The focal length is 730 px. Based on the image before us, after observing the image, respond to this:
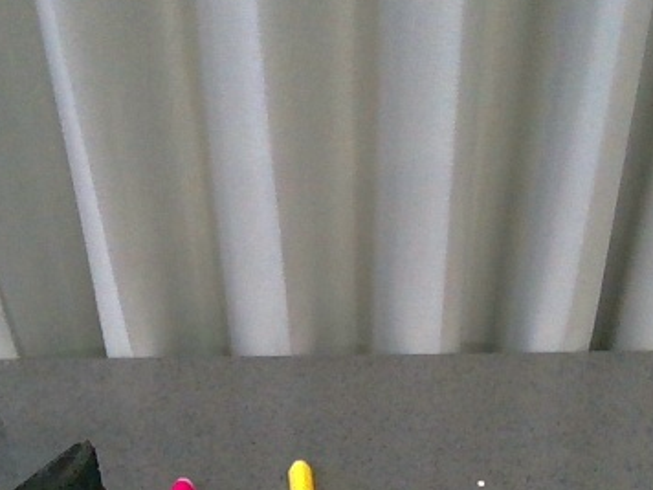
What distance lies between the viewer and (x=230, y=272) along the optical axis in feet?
2.134

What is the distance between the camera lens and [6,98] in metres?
0.598

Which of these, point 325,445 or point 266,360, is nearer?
point 325,445

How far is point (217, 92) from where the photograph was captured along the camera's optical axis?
57.4 cm

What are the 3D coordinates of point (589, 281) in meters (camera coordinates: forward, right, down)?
(0.626, 0.227, 0.032)

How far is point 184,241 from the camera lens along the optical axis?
26.27 inches

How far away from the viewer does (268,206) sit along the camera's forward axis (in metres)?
0.593

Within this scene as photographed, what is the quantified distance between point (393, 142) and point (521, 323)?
21.7 centimetres

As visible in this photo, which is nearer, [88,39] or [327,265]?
[88,39]

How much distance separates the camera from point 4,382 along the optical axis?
62.8cm

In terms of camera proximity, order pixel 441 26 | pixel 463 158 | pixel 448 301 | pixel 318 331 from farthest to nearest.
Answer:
pixel 318 331 → pixel 448 301 → pixel 463 158 → pixel 441 26

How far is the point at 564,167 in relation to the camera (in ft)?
1.923

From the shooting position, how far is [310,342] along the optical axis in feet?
2.244

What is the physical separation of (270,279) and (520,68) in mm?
269

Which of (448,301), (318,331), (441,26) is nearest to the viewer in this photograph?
(441,26)

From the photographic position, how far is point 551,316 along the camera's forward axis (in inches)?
25.43

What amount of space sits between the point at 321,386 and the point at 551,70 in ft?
1.029

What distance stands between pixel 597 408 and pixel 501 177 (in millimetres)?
211

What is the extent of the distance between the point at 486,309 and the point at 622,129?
21.3 centimetres

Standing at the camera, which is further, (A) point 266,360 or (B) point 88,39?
(A) point 266,360

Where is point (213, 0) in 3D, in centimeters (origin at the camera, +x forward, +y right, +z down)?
(54.3, -8.1, -17.6)

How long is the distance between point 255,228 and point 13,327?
251 millimetres

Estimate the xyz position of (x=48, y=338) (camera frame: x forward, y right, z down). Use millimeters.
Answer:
(695, -266, 90)
